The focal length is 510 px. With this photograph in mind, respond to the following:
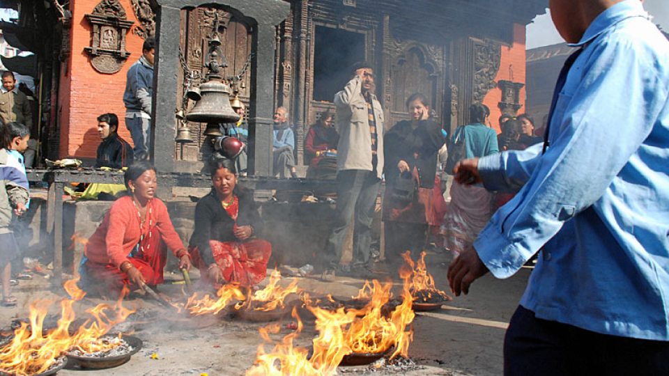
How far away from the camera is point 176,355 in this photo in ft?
11.0

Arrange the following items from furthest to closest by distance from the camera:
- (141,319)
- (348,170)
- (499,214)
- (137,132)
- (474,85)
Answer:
(474,85) → (137,132) → (348,170) → (141,319) → (499,214)

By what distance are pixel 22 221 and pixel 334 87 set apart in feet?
35.1

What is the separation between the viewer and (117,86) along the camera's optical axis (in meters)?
9.50

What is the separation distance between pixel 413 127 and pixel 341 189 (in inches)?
53.0

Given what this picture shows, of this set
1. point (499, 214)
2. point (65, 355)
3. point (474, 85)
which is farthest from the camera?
point (474, 85)

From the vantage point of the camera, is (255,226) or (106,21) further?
(106,21)

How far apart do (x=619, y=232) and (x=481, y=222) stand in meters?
5.65

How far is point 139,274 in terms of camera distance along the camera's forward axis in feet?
14.6

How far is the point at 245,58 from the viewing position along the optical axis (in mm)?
10984

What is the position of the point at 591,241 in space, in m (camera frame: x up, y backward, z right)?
(-0.14, -1.33, 0.66)

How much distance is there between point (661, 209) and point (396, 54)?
471 inches

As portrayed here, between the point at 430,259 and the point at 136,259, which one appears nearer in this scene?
the point at 136,259

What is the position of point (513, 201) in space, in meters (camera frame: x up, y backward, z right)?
(-0.04, -1.35, 0.47)

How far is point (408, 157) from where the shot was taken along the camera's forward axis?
23.3ft

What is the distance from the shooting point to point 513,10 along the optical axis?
13.9 m

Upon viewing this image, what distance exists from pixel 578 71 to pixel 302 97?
10.3 meters

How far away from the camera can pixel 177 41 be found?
20.3 feet

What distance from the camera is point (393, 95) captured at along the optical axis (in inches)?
508

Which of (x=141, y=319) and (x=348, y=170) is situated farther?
(x=348, y=170)

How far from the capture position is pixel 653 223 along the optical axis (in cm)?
130

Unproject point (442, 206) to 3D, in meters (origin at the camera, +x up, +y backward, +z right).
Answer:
(-0.27, -7.54, 1.58)

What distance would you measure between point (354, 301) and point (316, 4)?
892cm
